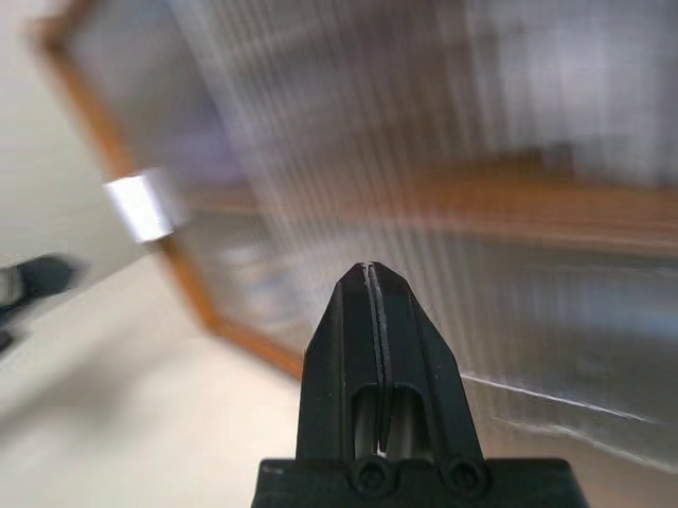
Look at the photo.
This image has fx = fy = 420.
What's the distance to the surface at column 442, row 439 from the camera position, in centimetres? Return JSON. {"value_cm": 6.2}
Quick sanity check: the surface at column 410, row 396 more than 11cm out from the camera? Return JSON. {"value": false}
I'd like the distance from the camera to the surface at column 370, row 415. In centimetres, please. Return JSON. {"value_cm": 7.1}
